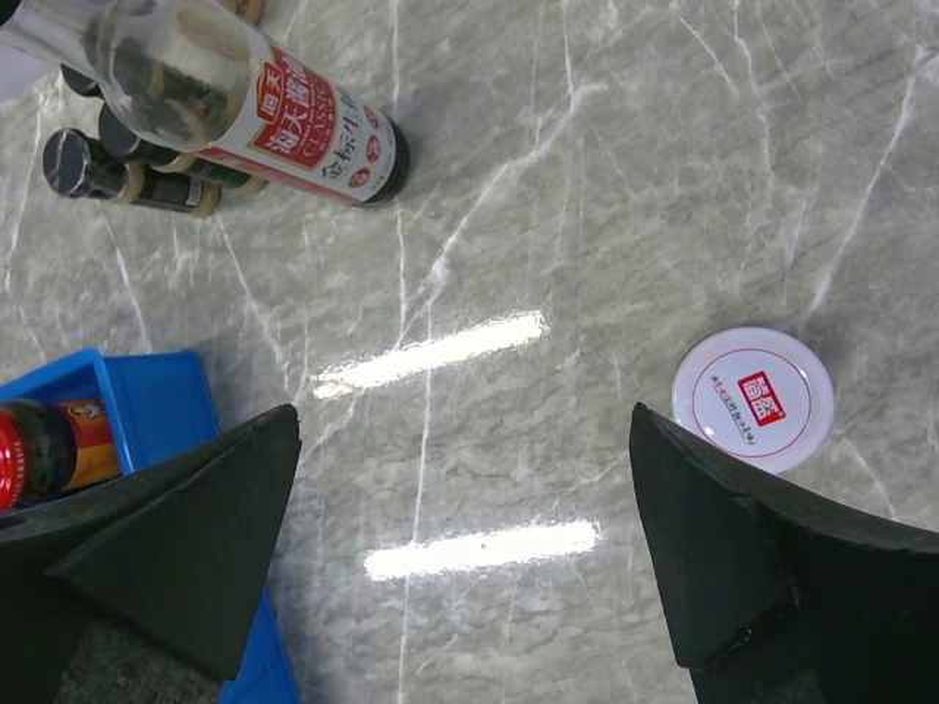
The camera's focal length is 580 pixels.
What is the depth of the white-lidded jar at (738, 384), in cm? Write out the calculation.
Real size ≈ 6.1 cm
Edge pixels: (685, 358), (829, 430)
Size in the image = √((829 − 685)² + (430 − 358)²) = 161 px
Depth = focal length × real size / size in the image = 580 × 6.1 / 161 = 22.0 cm
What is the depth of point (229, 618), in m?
0.110
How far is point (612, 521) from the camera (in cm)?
35.0
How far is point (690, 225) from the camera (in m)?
0.327
